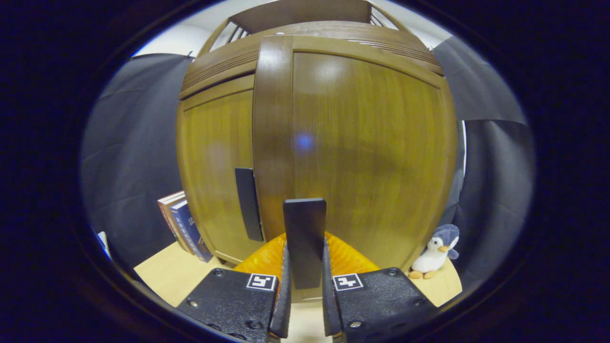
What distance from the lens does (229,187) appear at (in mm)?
263

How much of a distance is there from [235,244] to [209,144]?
27.4cm

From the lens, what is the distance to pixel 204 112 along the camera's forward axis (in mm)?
228

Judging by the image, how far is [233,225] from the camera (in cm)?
29.2

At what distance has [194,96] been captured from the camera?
221mm

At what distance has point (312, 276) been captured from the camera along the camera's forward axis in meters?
0.121

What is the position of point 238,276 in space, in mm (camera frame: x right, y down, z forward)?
(-38, 66, 62)

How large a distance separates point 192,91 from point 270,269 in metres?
0.378

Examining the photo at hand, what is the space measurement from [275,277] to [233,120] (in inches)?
10.09

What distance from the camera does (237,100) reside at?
0.212 meters

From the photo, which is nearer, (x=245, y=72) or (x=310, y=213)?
(x=310, y=213)

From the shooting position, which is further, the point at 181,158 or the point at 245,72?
the point at 181,158

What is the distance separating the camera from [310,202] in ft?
0.353

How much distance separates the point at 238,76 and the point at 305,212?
27.5 centimetres

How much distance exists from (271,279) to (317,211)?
0.063 metres

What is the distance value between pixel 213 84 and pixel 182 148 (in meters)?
0.178

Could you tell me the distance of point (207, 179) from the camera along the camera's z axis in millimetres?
271

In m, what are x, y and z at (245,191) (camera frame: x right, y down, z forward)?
(-0.090, 0.028, 0.214)

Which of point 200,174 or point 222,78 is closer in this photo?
point 222,78

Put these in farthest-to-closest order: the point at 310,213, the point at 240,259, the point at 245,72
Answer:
the point at 240,259, the point at 245,72, the point at 310,213

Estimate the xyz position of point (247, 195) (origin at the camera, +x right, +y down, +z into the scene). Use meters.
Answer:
(-0.087, 0.035, 0.215)

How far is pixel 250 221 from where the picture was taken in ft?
0.749

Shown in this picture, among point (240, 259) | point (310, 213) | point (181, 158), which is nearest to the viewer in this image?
point (310, 213)
